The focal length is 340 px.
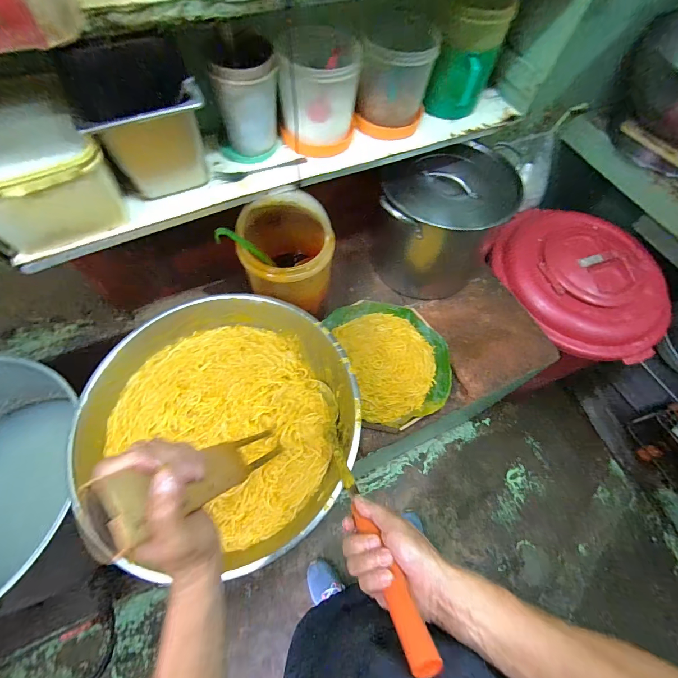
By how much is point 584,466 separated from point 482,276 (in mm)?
941

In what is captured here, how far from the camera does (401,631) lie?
0.993ft

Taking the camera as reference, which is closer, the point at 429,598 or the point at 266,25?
the point at 429,598

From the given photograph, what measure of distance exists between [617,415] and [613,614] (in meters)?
0.668

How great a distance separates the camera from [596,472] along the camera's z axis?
128.1cm

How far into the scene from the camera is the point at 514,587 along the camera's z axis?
1114 millimetres

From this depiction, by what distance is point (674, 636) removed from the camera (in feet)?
3.401

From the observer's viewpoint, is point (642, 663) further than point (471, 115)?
No

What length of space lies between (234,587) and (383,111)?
1.308 meters

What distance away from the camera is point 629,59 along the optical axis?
86.6 cm

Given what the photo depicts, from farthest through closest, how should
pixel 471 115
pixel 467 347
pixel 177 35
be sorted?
pixel 467 347 > pixel 471 115 > pixel 177 35

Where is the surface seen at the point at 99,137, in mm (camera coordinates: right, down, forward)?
(-311, -261, 443)

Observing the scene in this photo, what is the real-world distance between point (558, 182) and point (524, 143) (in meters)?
0.282

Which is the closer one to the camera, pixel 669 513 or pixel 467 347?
pixel 467 347

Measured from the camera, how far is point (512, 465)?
130.8 cm

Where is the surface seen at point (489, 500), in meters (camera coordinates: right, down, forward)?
(0.554, 0.595, 1.260)

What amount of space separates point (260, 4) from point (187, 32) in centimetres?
16.2

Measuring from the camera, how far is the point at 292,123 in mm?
594

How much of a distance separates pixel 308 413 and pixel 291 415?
3.3 centimetres

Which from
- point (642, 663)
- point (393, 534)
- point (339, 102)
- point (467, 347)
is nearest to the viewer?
point (642, 663)

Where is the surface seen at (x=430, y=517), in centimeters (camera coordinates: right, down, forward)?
(33.0, 64.2, 122.9)

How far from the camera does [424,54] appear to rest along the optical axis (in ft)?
1.867

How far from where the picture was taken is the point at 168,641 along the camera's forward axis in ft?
0.870
